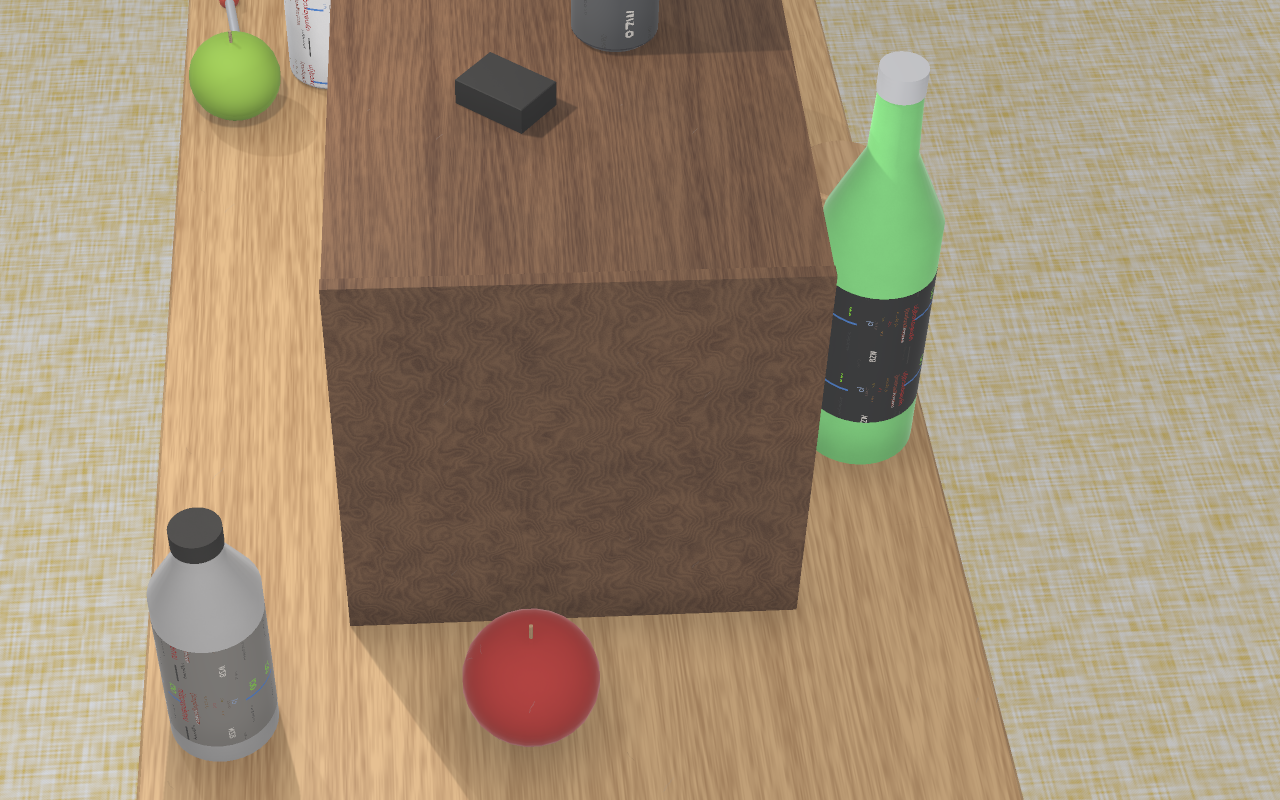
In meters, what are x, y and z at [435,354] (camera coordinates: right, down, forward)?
(-0.113, -0.025, 1.264)

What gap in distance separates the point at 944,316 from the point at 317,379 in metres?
1.221

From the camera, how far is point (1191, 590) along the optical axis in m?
2.369

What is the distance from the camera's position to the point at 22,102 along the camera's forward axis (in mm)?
2878

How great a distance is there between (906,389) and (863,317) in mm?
81

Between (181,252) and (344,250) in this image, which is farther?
(181,252)

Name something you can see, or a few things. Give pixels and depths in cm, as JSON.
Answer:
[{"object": "block", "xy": [505, 92], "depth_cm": 132.1}]

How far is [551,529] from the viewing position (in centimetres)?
137.4

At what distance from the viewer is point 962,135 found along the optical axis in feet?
9.478

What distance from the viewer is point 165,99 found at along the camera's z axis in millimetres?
2891

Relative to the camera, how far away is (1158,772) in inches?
86.80

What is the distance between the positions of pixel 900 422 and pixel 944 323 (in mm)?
1141

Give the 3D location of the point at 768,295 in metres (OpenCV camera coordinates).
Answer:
(0.070, -0.057, 1.251)

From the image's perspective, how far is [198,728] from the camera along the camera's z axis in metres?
1.328

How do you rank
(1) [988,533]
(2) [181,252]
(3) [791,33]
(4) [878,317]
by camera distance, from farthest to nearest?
(1) [988,533], (3) [791,33], (2) [181,252], (4) [878,317]

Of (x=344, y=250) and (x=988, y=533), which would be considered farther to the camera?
(x=988, y=533)

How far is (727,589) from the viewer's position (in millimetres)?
1426

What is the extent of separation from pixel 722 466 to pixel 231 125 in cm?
61.2
